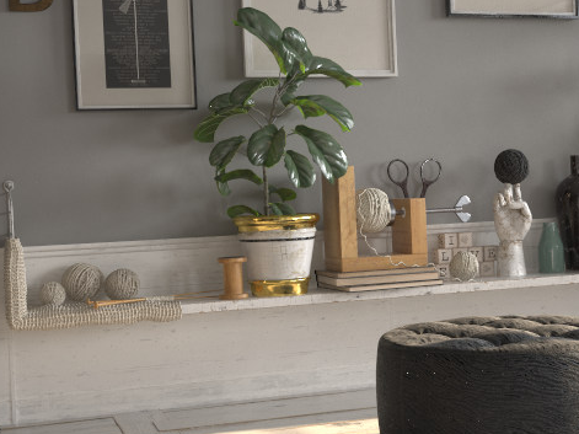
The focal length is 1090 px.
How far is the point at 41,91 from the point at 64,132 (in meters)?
0.16

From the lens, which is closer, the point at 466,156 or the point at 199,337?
the point at 199,337

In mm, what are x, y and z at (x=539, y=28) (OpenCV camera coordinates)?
(995, -752, 4275)

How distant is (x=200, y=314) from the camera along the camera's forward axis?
12.9 ft

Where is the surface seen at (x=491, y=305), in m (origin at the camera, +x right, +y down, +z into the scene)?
(0.79, 0.35, 4.23)

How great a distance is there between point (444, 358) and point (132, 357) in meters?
1.52

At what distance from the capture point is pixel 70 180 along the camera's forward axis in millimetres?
3811

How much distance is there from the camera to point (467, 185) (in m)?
4.20

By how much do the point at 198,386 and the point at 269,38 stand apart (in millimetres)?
1263

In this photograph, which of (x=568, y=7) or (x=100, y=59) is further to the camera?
(x=568, y=7)

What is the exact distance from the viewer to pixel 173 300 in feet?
12.1

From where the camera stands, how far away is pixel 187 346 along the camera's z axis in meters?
3.92

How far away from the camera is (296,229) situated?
3.69 meters

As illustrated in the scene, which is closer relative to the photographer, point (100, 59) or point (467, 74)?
point (100, 59)

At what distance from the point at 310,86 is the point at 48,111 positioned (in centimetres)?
93

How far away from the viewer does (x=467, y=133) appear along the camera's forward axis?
4.20m

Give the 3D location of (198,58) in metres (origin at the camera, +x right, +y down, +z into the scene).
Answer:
(-0.32, -0.57, 3.92)

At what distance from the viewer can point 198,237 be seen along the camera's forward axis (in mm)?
3900

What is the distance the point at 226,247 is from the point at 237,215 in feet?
0.40

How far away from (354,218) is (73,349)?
1.07 meters

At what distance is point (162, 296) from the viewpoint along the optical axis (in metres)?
3.67
